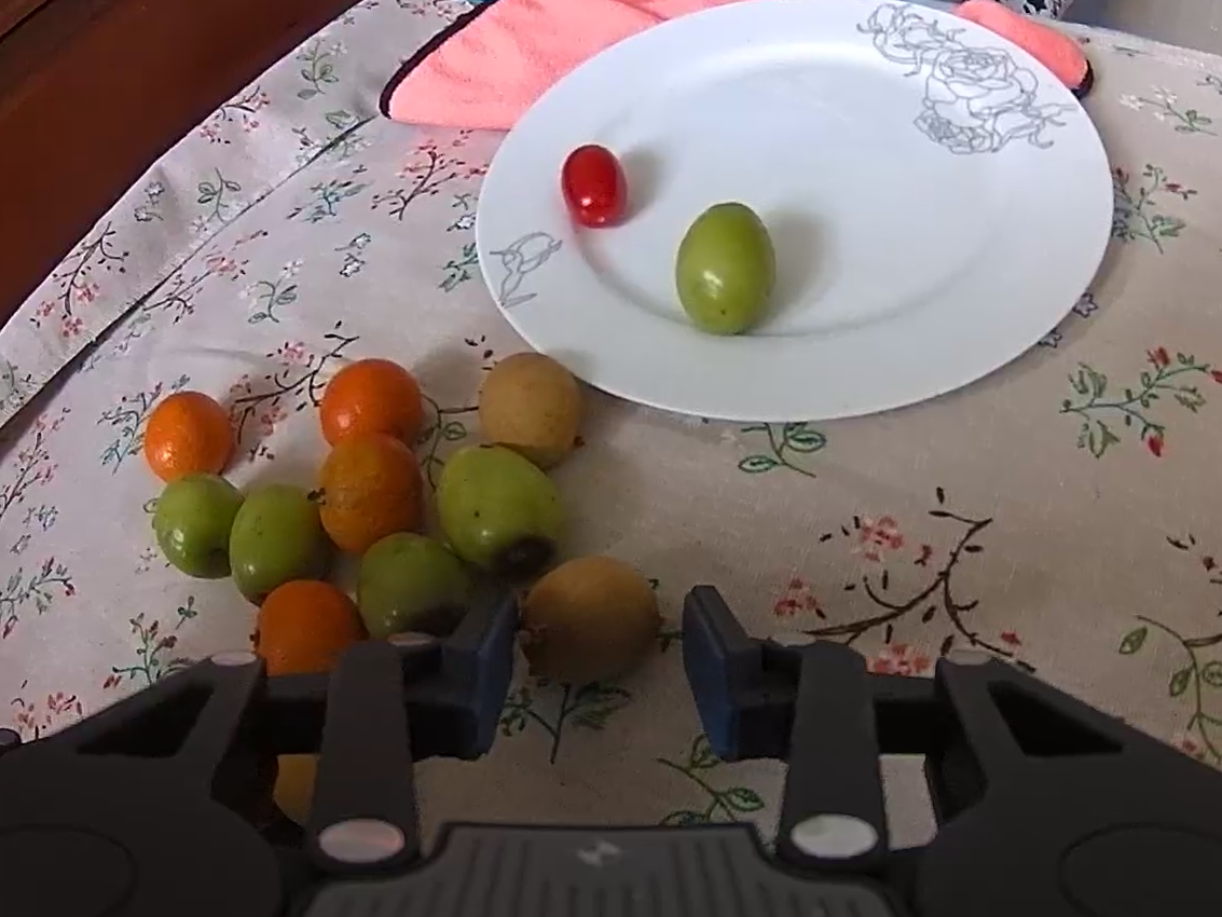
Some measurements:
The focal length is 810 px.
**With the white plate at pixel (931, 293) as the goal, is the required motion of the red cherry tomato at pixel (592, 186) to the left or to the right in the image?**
right

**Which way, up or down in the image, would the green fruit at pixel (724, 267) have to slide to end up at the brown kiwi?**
down

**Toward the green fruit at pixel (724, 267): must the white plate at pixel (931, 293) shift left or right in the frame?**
left

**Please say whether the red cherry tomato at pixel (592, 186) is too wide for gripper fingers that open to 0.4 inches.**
Yes

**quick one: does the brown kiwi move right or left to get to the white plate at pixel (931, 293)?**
right

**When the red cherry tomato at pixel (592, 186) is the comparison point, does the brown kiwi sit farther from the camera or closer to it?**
closer

